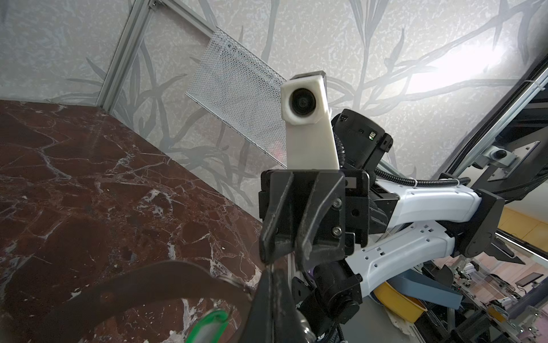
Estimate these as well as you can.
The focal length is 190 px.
Find the depth of the spot at x=245, y=203.
=> Close to 69.8 cm.
Work out which of the spot at x=207, y=170 and the spot at x=349, y=177 is closer to the camera.
=> Going with the spot at x=349, y=177.
Where along the depth axis is the spot at x=406, y=42, counting from the camera?
=> The camera is 56.0 cm from the spot at x=406, y=42.
